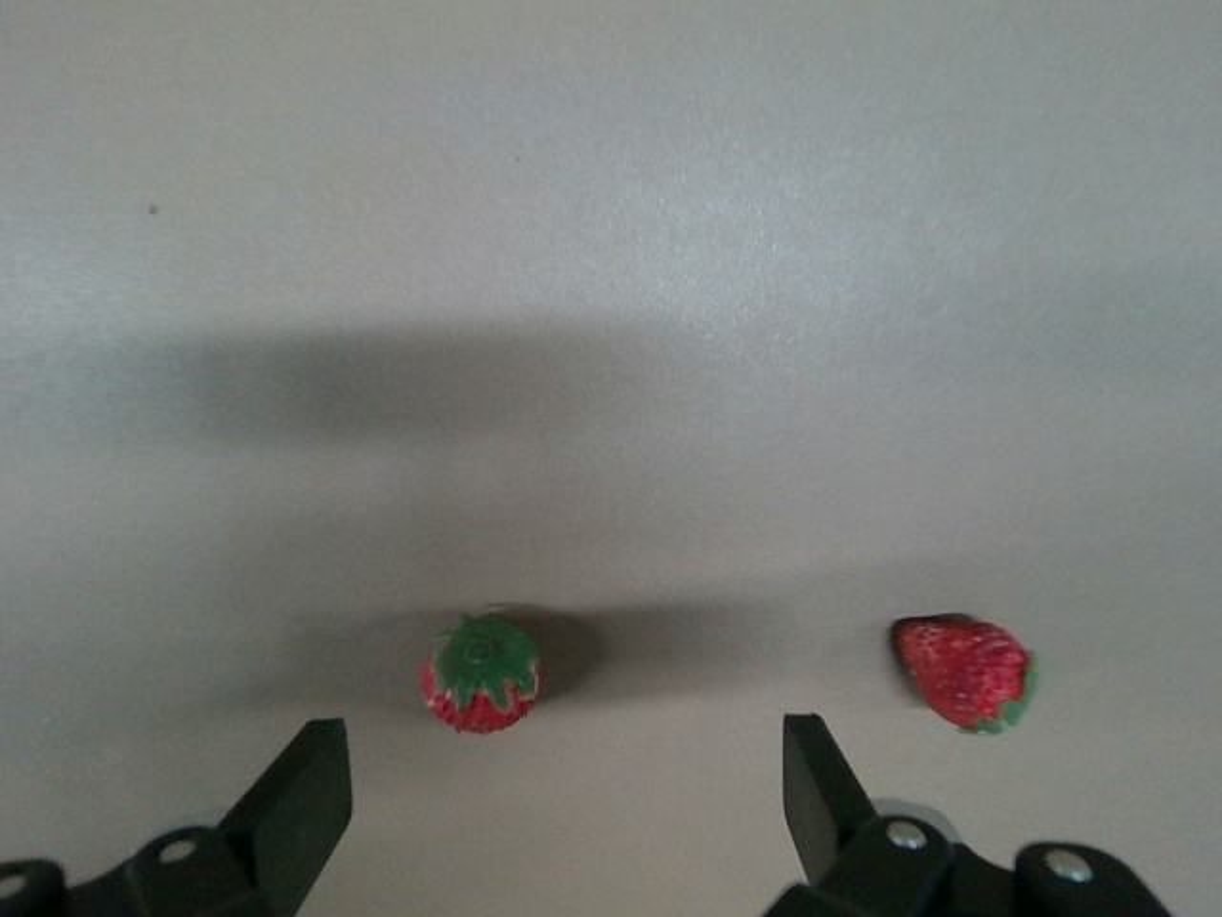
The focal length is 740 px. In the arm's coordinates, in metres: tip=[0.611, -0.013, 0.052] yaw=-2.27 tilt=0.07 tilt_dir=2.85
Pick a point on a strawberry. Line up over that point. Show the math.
Strawberry: at (482, 669)
Where the gripper would land: (572, 630)
Gap right in the image ≈ -0.024 m
Gap up in the image ≈ -0.004 m
Image right, in the arm's axes = (cos(yaw), sin(yaw)) = (cos(-2.27), sin(-2.27)) = (-0.644, -0.765)
Image up, in the arm's axes = (-sin(yaw), cos(yaw)) = (0.765, -0.644)
Move = gap right × image right + gap up × image up = -0.024 × (-0.644, -0.765) + (-0.004) × (0.765, -0.644) = (0.012, 0.021) m
Goal = tip + move = (0.611, -0.013) + (0.012, 0.021) = (0.623, 0.008) m
Distance to move = √(0.012² + 0.021²) = 0.024 m
Lined up before the move (within 0.02 m)? 0.024 ≥ 0.02, so no
